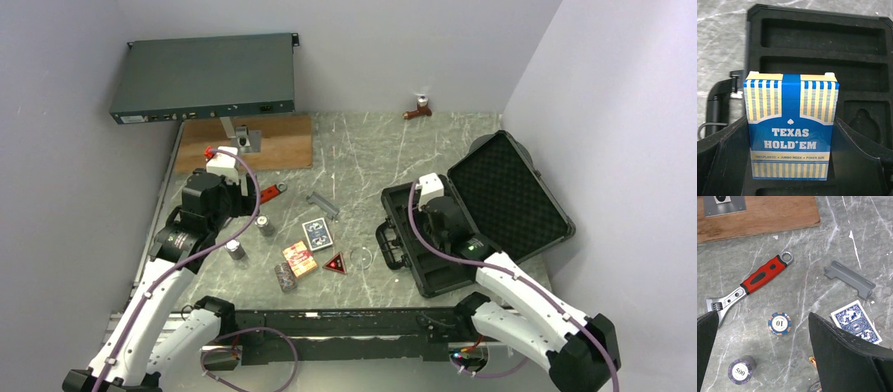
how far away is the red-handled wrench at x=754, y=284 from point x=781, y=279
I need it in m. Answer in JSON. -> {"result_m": 0.061}
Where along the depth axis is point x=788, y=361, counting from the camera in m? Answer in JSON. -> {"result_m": 0.351}
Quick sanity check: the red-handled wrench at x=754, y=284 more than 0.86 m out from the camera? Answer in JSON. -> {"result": false}
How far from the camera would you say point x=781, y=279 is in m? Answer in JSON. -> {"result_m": 0.391}
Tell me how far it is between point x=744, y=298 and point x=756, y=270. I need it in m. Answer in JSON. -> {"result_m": 0.070}
